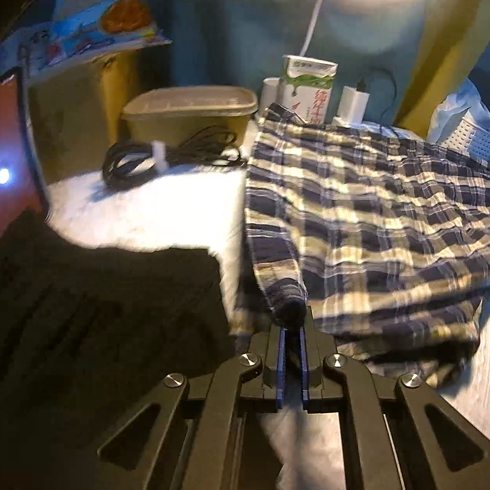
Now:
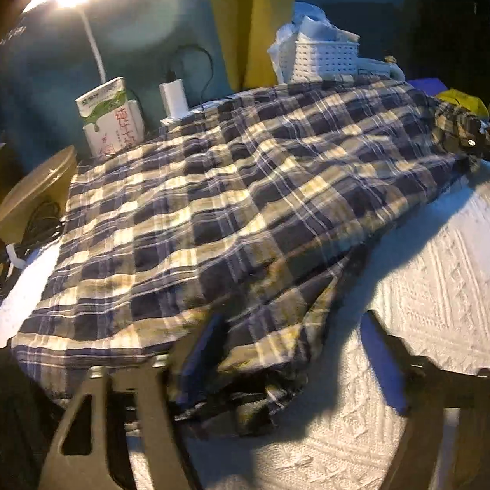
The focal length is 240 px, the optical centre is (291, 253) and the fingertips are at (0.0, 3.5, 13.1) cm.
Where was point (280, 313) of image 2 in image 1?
[466, 311]
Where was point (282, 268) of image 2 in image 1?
[469, 282]
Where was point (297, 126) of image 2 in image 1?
[455, 190]
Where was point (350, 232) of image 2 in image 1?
out of view
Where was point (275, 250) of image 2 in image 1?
[466, 269]
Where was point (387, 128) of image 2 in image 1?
out of view
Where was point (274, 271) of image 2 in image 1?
[465, 282]
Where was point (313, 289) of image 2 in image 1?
[474, 303]
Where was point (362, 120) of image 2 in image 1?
out of view
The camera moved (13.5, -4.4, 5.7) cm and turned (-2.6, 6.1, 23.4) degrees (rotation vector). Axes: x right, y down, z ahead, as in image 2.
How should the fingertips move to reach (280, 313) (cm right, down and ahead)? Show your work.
Same point in image 1: (466, 311)
Lens distortion: too large to triangulate
Depth ≈ 10.9 cm
Right of the camera = (x − centre x) × depth ÷ focal length = (280 − 291) × 10.9 ÷ 240 = -0.5 cm
Down from the camera = (y − centre y) × depth ÷ focal length = (313 − 253) × 10.9 ÷ 240 = 2.7 cm
From the fingertips = (right, down, depth) − fingertips = (-0.5, 2.7, 10.9) − (0.0, 3.5, 13.1) = (-0.5, -0.8, -2.2) cm
Is that point where the fingertips would close? maybe
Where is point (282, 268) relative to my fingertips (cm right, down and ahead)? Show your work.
Same point in image 1: (469, 282)
Lens distortion: too large to triangulate
Depth ≈ 11.8 cm
Right of the camera = (x − centre x) × depth ÷ focal length = (282 − 291) × 11.8 ÷ 240 = -0.4 cm
Down from the camera = (y − centre y) × depth ÷ focal length = (268 − 253) × 11.8 ÷ 240 = 0.7 cm
From the fingertips = (right, down, depth) − fingertips = (-0.4, 0.7, 11.8) − (0.0, 3.5, 13.1) = (-0.4, -2.8, -1.3) cm
Is that point where the fingertips would close? no
